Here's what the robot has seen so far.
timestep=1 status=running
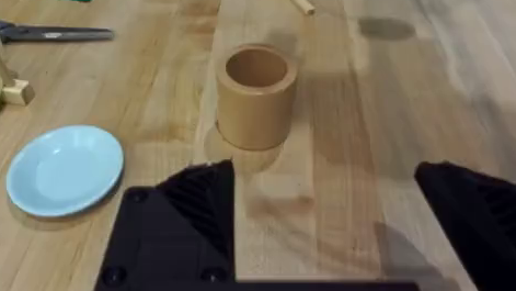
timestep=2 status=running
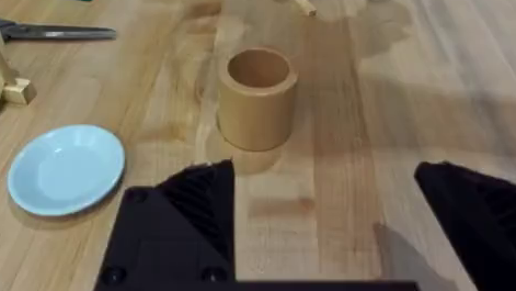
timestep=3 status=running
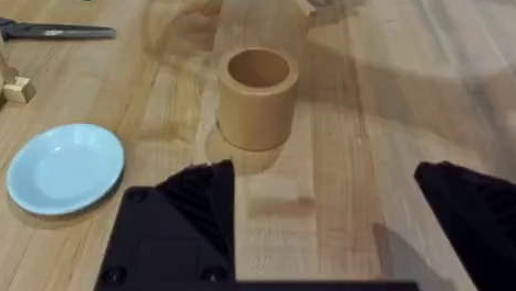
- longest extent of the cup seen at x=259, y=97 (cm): 8
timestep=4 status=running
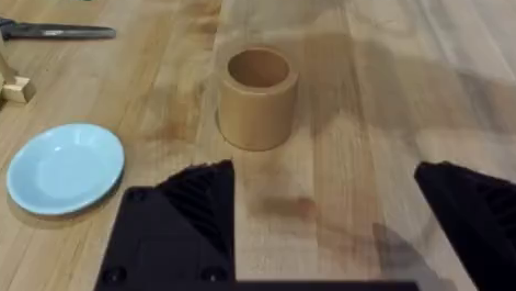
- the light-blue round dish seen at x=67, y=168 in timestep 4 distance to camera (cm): 29
